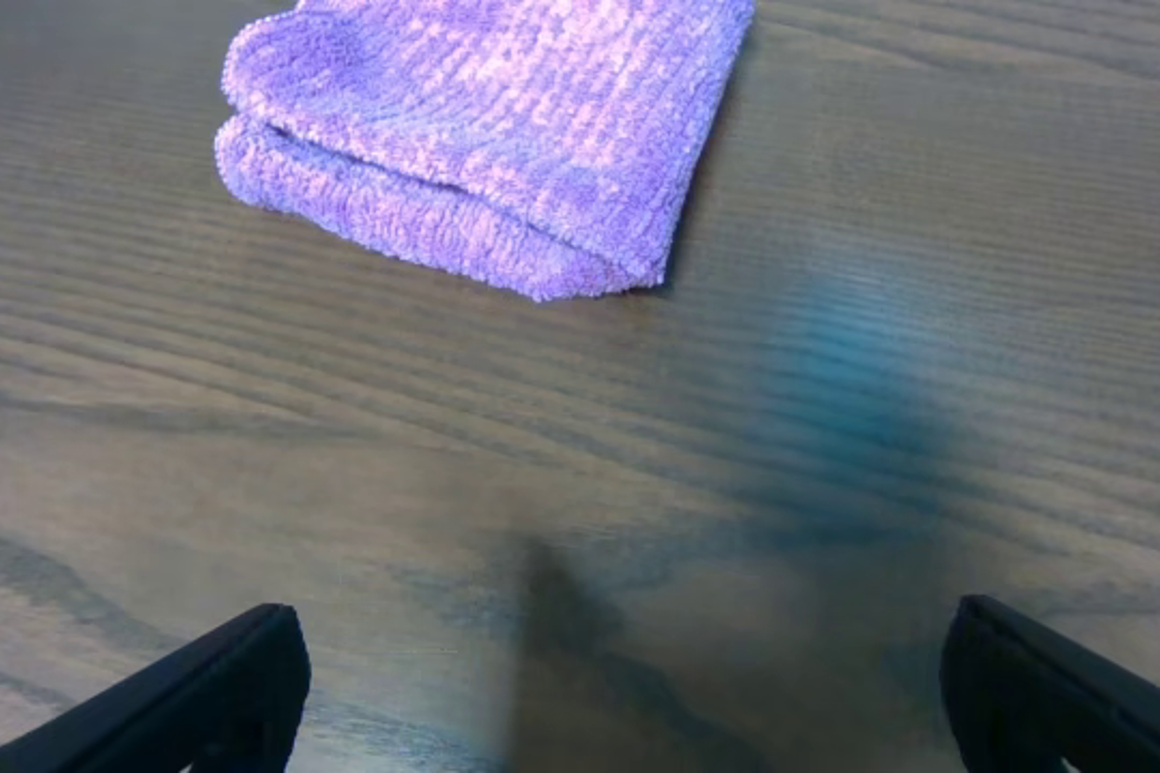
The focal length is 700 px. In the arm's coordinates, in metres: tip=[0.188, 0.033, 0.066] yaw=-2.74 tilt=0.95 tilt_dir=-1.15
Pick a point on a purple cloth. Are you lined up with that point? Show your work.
Purple cloth: pixel (473, 129)
Going straight down, the gripper lands at: (615, 689)
Offset right in the picture ≈ -0.042 m
Offset up in the picture ≈ 0.156 m
Picture right, in the arm's axes = (cos(yaw), sin(yaw)) = (cos(-2.74), sin(-2.74)) = (-0.920, -0.391)
Picture up, in the arm's axes = (-sin(yaw), cos(yaw)) = (0.391, -0.920)
Move = offset right × picture right + offset up × picture up = -0.042 × (-0.920, -0.391) + 0.156 × (0.391, -0.920) = (0.100, -0.127) m
Goal = tip + move = (0.188, 0.033) + (0.100, -0.127) = (0.288, -0.094) m
Distance to move = √(0.100² + (-0.127)²) = 0.162 m
Lined up (within 0.02 m)? 0.162 ≥ 0.02, so no
